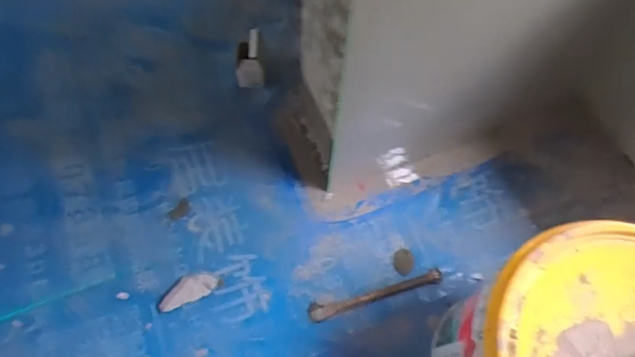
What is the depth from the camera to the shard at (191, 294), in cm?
82.5
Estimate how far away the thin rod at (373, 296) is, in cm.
83.2
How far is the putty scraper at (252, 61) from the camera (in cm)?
95.8
